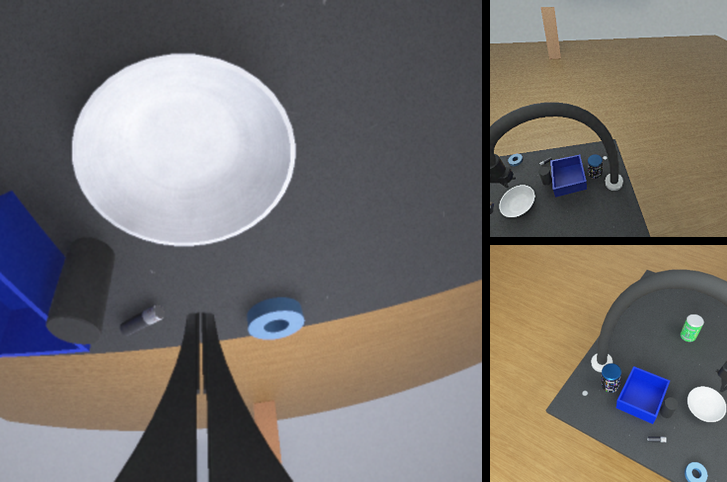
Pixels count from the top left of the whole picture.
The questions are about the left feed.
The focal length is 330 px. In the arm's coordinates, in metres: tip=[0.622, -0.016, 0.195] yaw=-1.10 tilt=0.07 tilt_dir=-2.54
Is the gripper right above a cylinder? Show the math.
Cylinder: at (82, 292)
Where the gripper would land: (196, 141)
Offset right in the image ≈ -0.096 m
Offset up in the image ≈ -0.098 m
Image right, in the arm's axes = (cos(yaw), sin(yaw)) = (cos(-1.10), sin(-1.10)) = (0.454, -0.891)
Image up, in the arm's axes = (-sin(yaw), cos(yaw)) = (0.891, 0.454)
Move = offset right × image right + offset up × image up = -0.096 × (0.454, -0.891) + (-0.098) × (0.891, 0.454) = (-0.131, 0.041) m
Target = tip + move = (0.622, -0.016) + (-0.131, 0.041) = (0.491, 0.025) m
Length of the move = √((-0.131)² + 0.041²) = 0.137 m
Lined up (within 0.02 m)? 0.137 ≥ 0.02, so no
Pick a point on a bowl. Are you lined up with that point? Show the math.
Bowl: at (184, 150)
Where the gripper would land: (196, 141)
Offset right in the image ≈ -0.009 m
Offset up in the image ≈ -0.008 m
Image right, in the arm's axes = (cos(yaw), sin(yaw)) = (cos(-1.10), sin(-1.10)) = (0.454, -0.891)
Image up, in the arm's axes = (-sin(yaw), cos(yaw)) = (0.891, 0.454)
Move = offset right × image right + offset up × image up = -0.009 × (0.454, -0.891) + (-0.008) × (0.891, 0.454) = (-0.011, 0.004) m
Target = tip + move = (0.622, -0.016) + (-0.011, 0.004) = (0.611, -0.012) m
Length of the move = √((-0.011)² + 0.004²) = 0.012 m
Lined up (within 0.02 m)? 0.012 < 0.02, so yes
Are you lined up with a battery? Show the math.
Battery: at (142, 320)
Where the gripper would land: (196, 141)
Offset right in the image ≈ -0.068 m
Offset up in the image ≈ -0.220 m
Image right, in the arm's axes = (cos(yaw), sin(yaw)) = (cos(-1.10), sin(-1.10)) = (0.454, -0.891)
Image up, in the arm's axes = (-sin(yaw), cos(yaw)) = (0.891, 0.454)
Move = offset right × image right + offset up × image up = -0.068 × (0.454, -0.891) + (-0.220) × (0.891, 0.454) = (-0.227, -0.039) m
Target = tip + move = (0.622, -0.016) + (-0.227, -0.039) = (0.395, -0.055) m
Length of the move = √((-0.227)² + (-0.039)²) = 0.230 m
Lined up (within 0.02 m)? 0.230 ≥ 0.02, so no
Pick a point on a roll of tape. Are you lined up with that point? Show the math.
Roll of tape: at (275, 312)
Where the gripper would land: (196, 141)
Offset right in the image ≈ 0.084 m
Offset up in the image ≈ -0.205 m
Image right, in the arm's axes = (cos(yaw), sin(yaw)) = (cos(-1.10), sin(-1.10)) = (0.454, -0.891)
Image up, in the arm's axes = (-sin(yaw), cos(yaw)) = (0.891, 0.454)
Move = offset right × image right + offset up × image up = 0.084 × (0.454, -0.891) + (-0.205) × (0.891, 0.454) = (-0.145, -0.168) m
Target = tip + move = (0.622, -0.016) + (-0.145, -0.168) = (0.477, -0.184) m
Length of the move = √((-0.145)² + (-0.168)²) = 0.222 m
Lined up (within 0.02 m)? 0.222 ≥ 0.02, so no
